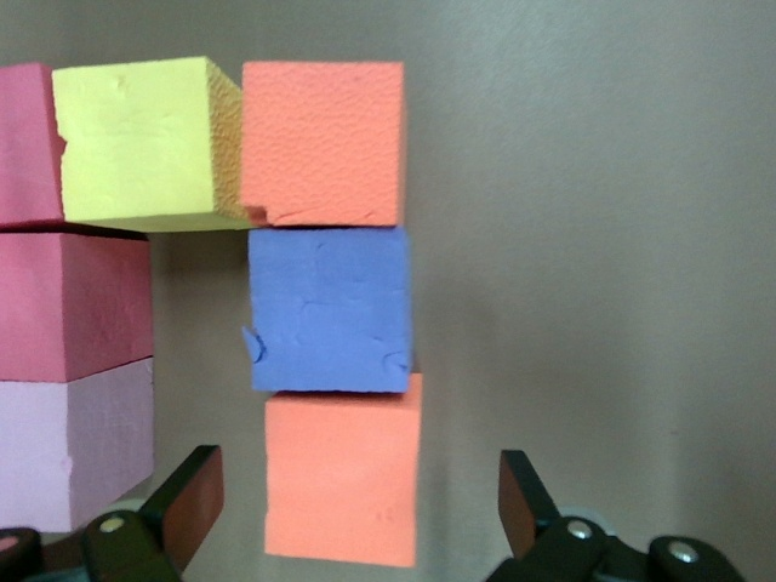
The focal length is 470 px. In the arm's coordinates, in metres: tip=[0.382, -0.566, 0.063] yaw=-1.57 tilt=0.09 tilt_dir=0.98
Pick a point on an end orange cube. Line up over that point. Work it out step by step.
End orange cube: at (343, 485)
Spot straight below the gripper: (366, 461)
Offset right in the picture ≈ -0.009 m
Offset up in the picture ≈ -0.010 m
Picture right, in the arm's axes = (cos(yaw), sin(yaw)) = (cos(-1.57), sin(-1.57)) = (0.001, -1.000)
Picture up, in the arm's axes = (-sin(yaw), cos(yaw)) = (1.000, 0.001)
Move = offset right * picture right + offset up * picture up = -0.009 * (0.001, -1.000) + (-0.010) * (1.000, 0.001) = (-0.010, 0.009) m
New position = tip + move = (0.382, -0.566) + (-0.010, 0.009) = (0.372, -0.557) m
Distance to move = sqrt((-0.010)^2 + 0.009^2) = 0.013 m
Lined up before moving (within 0.02 m)? 0.013 < 0.02, so yes
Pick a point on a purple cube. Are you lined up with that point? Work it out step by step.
Purple cube: at (327, 309)
Spot straight below the gripper: (366, 461)
Offset right in the picture ≈ -0.013 m
Offset up in the picture ≈ 0.057 m
Picture right, in the arm's axes = (cos(yaw), sin(yaw)) = (cos(-1.57), sin(-1.57)) = (0.001, -1.000)
Picture up, in the arm's axes = (-sin(yaw), cos(yaw)) = (1.000, 0.001)
Move = offset right * picture right + offset up * picture up = -0.013 * (0.001, -1.000) + 0.057 * (1.000, 0.001) = (0.057, 0.013) m
New position = tip + move = (0.382, -0.566) + (0.057, 0.013) = (0.439, -0.553) m
Distance to move = sqrt(0.057^2 + 0.013^2) = 0.058 m
Lined up (within 0.02 m)? 0.058 >= 0.02, so no
